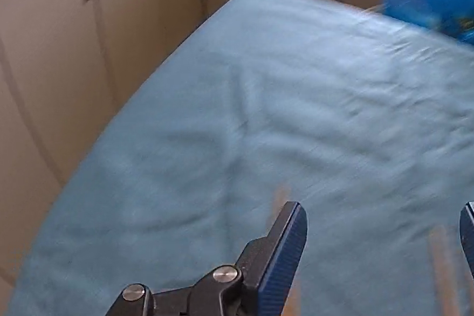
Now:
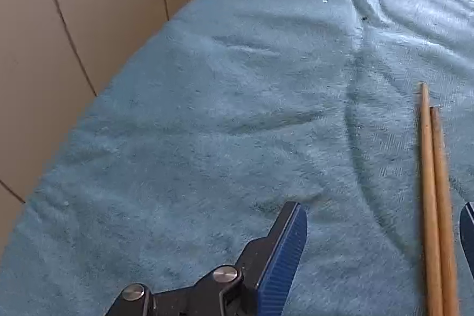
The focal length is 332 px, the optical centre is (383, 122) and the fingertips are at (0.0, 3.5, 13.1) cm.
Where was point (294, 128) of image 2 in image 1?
[184, 228]
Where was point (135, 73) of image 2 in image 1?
[76, 189]
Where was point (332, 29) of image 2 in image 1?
[216, 139]
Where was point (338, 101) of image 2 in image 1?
[216, 204]
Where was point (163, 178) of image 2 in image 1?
[102, 267]
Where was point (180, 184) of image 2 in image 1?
[113, 271]
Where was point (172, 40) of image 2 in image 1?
[100, 159]
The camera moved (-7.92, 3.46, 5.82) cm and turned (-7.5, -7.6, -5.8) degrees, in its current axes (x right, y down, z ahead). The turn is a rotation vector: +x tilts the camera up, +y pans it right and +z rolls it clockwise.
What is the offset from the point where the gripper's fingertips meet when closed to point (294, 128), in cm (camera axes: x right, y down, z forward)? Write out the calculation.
In image 1: (184, 228)
Lens distortion: too large to triangulate
Estimated depth ≈ 17.8 cm
Right of the camera = (x - centre x) × depth / focal length = (294 - 383) × 17.8 / 332 = -4.8 cm
Down from the camera = (y - centre y) × depth / focal length = (128 - 122) × 17.8 / 332 = 0.3 cm
Offset = (right, down, depth) - fingertips = (-4.8, 0.3, 17.8) - (0.0, 3.5, 13.1) = (-4.8, -3.2, 4.7) cm
Would closing now pinch that exact spot? no
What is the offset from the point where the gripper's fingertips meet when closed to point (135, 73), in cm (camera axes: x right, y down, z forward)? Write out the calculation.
In image 1: (76, 189)
Lens distortion: too large to triangulate
Estimated depth ≈ 16.4 cm
Right of the camera ≈ -15.7 cm
Down from the camera ≈ -3.1 cm
Offset = (right, down, depth) - fingertips = (-15.7, -3.1, 16.4) - (0.0, 3.5, 13.1) = (-15.7, -6.6, 3.3) cm
Would closing now pinch that exact spot? no
